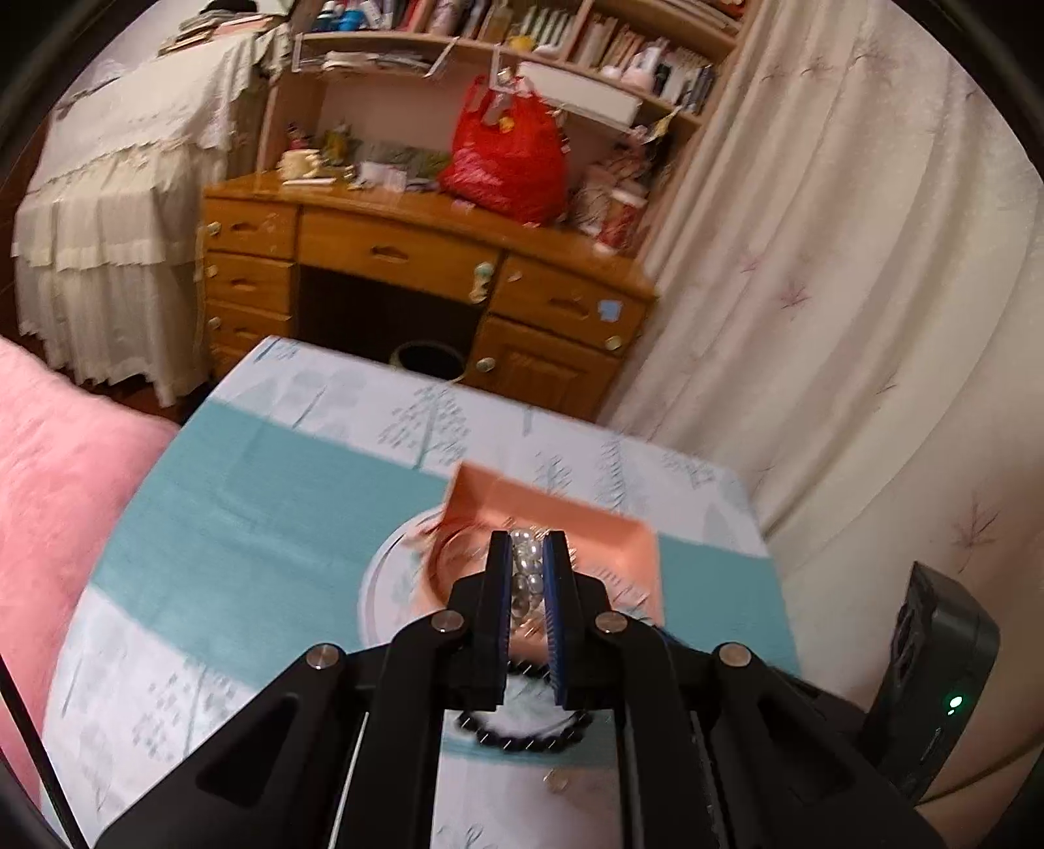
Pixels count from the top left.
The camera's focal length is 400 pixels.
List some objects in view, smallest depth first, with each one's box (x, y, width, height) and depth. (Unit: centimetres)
1. black bead bracelet: [456, 661, 137, 92]; 21.7 cm
2. cream mug: [278, 149, 44, 33]; 72.0 cm
3. red plastic bag: [439, 76, 128, 147]; 75.3 cm
4. wooden desk: [203, 172, 451, 248]; 86.2 cm
5. trash bin: [389, 340, 76, 43]; 126.2 cm

